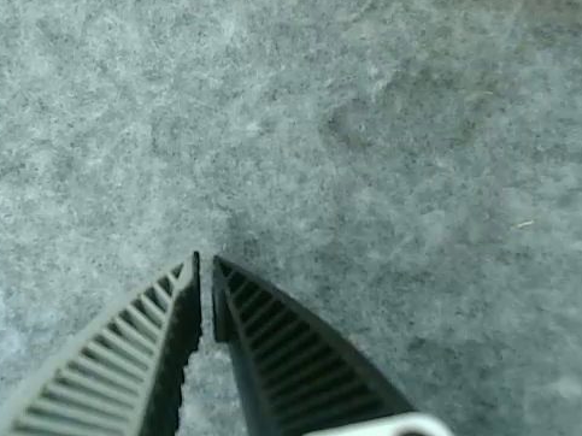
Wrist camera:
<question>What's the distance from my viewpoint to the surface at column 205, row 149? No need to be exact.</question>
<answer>6 inches</answer>
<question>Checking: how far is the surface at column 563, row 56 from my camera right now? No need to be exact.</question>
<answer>6 inches</answer>
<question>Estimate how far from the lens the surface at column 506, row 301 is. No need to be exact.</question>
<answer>6 inches</answer>
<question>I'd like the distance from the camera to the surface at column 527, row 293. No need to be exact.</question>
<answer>6 inches</answer>
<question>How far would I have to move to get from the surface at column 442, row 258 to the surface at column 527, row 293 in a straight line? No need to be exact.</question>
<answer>1 inch</answer>
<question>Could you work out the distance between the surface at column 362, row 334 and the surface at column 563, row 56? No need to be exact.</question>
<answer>4 inches</answer>
